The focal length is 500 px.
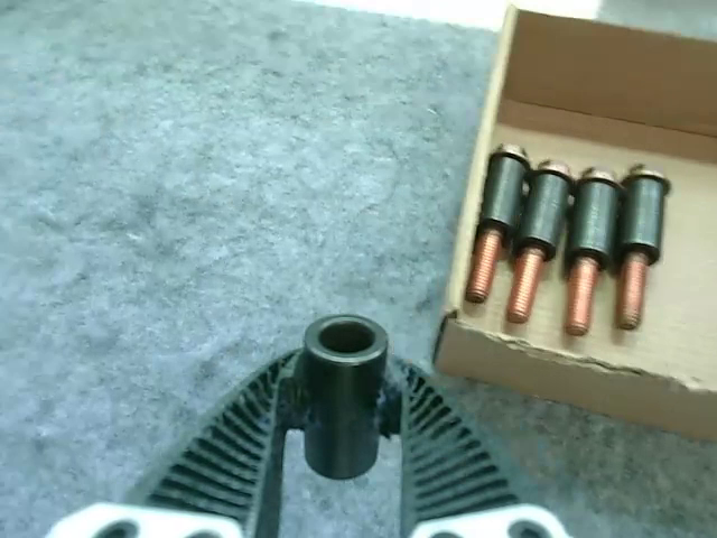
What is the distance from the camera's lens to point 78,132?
25.3 centimetres

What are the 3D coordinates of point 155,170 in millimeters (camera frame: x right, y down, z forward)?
(-103, -47, 241)

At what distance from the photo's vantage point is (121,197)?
0.233 metres

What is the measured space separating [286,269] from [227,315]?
0.100 feet

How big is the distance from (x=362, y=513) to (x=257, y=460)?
3.69 inches

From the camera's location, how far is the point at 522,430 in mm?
182

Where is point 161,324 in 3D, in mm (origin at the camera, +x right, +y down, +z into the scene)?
(-84, 22, 203)

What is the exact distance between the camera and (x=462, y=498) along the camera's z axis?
0.083m

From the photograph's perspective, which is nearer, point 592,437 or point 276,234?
point 592,437

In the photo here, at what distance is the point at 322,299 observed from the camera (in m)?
0.208

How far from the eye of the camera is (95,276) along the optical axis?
214mm

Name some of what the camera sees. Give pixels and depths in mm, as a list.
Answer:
- sleeve [340,405]: 111 mm

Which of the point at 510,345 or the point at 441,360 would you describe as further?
the point at 441,360

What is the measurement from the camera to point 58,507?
0.171m

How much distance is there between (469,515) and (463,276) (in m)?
0.086

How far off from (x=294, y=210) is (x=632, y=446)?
164mm

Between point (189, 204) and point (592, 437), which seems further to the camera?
point (189, 204)

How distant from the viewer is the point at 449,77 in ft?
0.893
